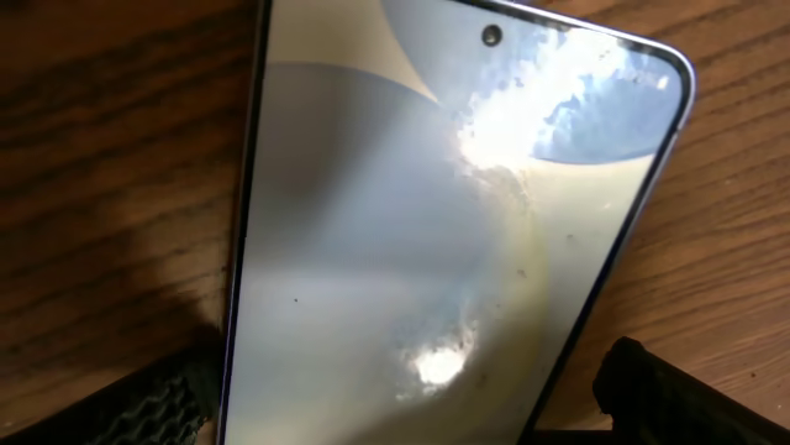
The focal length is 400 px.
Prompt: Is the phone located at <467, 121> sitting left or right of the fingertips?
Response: The lateral correction needed for the phone located at <467, 121> is to the right.

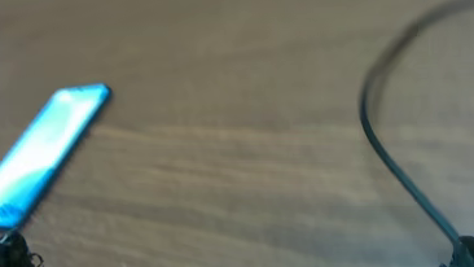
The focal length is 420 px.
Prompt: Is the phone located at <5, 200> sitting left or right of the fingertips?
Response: The lateral correction needed for the phone located at <5, 200> is to the left.

